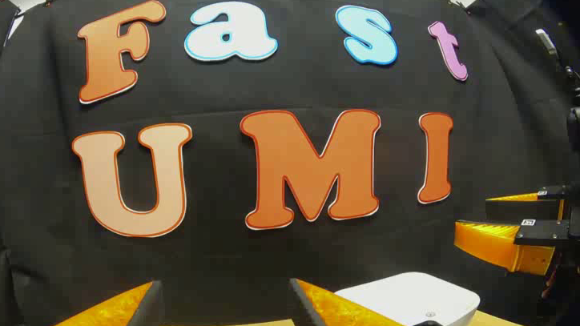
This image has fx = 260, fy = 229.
Looking through the camera, the surface at x=201, y=19 is about 523 millimetres away.
Looking through the camera, the surface at x=403, y=261 is about 653 millimetres away.
Looking through the camera, the surface at x=137, y=74 is about 496 millimetres away.
Looking through the camera, the surface at x=110, y=59 is about 479 millimetres away.
Looking through the camera, the surface at x=404, y=85 is about 649 millimetres away.
